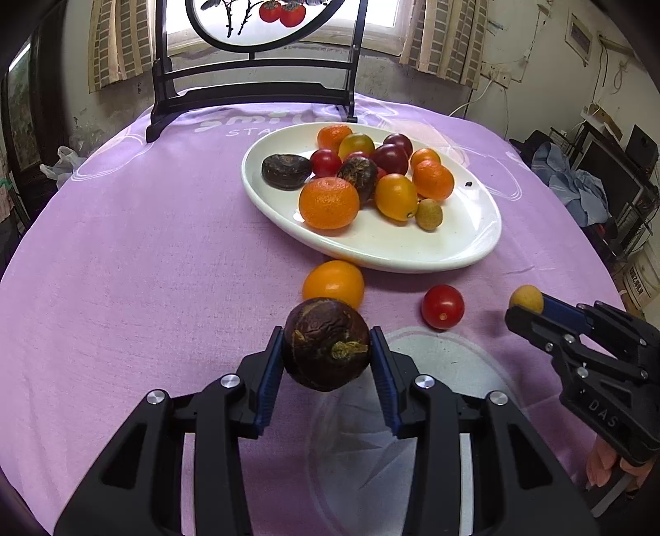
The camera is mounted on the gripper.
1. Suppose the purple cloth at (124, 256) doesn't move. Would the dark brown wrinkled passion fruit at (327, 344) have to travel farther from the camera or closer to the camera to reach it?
farther
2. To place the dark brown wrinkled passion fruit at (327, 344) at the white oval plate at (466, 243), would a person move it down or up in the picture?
up
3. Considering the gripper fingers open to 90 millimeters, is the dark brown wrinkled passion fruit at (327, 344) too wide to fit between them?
No.
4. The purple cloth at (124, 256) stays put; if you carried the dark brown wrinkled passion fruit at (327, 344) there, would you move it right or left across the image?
left
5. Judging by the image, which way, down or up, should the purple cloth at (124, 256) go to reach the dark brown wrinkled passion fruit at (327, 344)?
down
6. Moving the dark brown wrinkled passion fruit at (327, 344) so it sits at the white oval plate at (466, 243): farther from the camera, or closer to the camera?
farther
